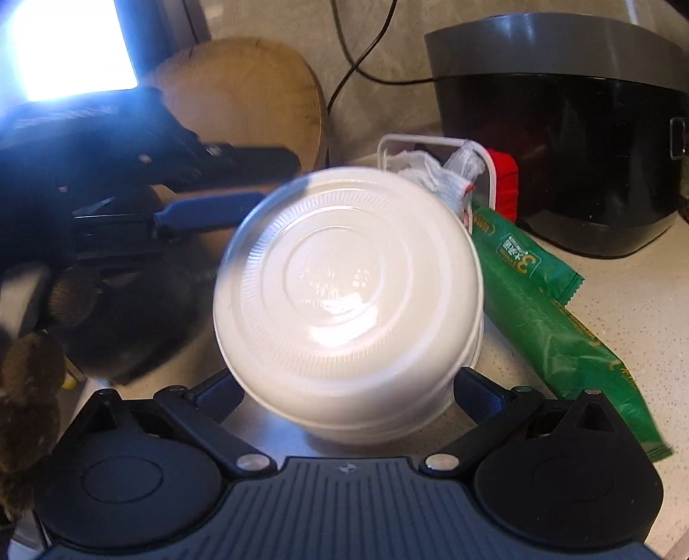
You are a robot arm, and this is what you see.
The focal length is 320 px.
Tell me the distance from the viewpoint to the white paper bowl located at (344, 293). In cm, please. 10.9 centimeters
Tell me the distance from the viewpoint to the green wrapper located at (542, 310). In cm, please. 14.4 centimeters
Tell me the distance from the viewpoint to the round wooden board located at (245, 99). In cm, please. 33.3 centimeters
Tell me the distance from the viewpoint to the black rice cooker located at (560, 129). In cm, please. 19.6 centimeters
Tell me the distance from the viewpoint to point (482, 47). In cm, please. 21.1 centimeters
